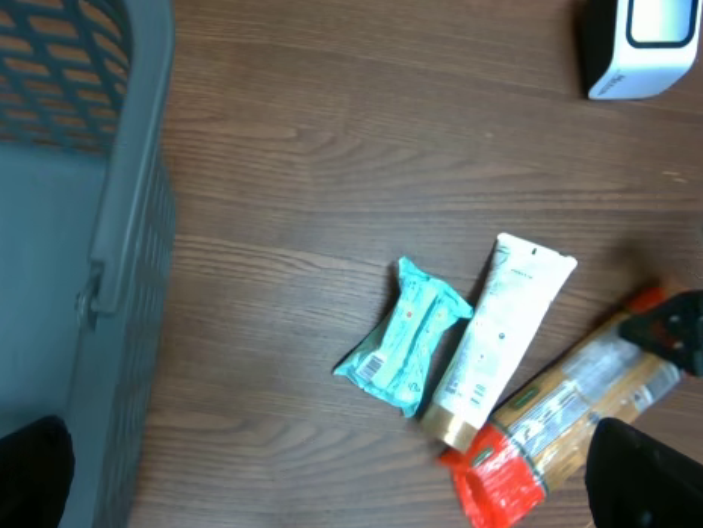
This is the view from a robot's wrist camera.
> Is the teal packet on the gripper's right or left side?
To line up with the teal packet, the gripper must shift right.
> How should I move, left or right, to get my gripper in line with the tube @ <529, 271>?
Relative to the end effector, the tube @ <529, 271> falls on the right.
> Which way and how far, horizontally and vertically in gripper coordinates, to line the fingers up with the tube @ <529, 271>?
To center the tube @ <529, 271> on the tool axis, the gripper moves 0.19 metres right and 0.13 metres down.
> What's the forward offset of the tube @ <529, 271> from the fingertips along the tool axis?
The approach depth from the fingertips to the tube @ <529, 271> is about 0.34 metres.
